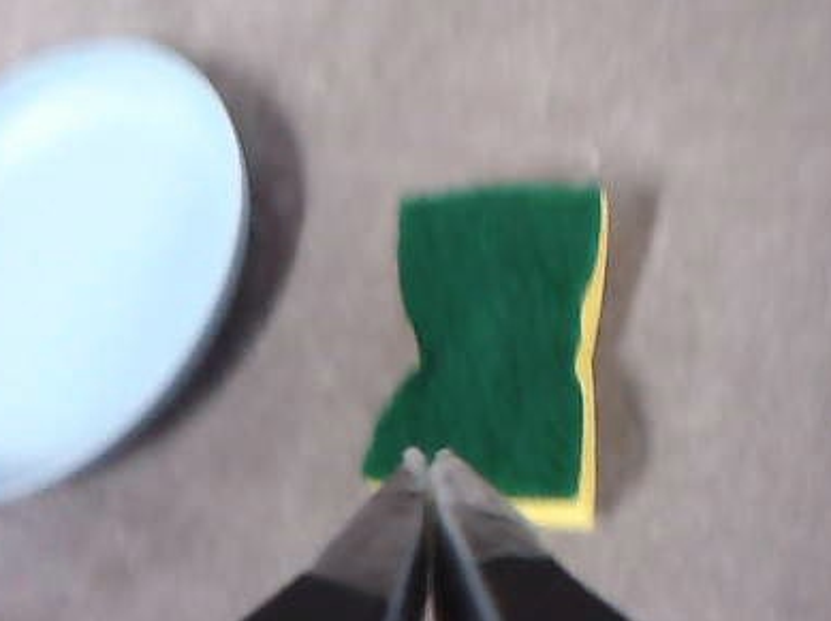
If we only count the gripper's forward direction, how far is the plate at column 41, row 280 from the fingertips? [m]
The fingertips would come level with the plate at column 41, row 280 after a forward move of 0.272 m.
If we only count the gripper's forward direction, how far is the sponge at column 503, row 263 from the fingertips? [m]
The fingertips would come level with the sponge at column 503, row 263 after a forward move of 0.158 m.
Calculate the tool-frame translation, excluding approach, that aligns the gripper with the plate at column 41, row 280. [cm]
The alignment correction needed for the plate at column 41, row 280 in gripper coordinates is 16.5 cm to the left and 7.0 cm down.
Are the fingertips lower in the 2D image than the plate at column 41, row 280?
Yes.
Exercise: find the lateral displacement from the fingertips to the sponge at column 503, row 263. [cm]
To line the gripper up with the sponge at column 503, row 263, it needs to move 2.2 cm to the right.
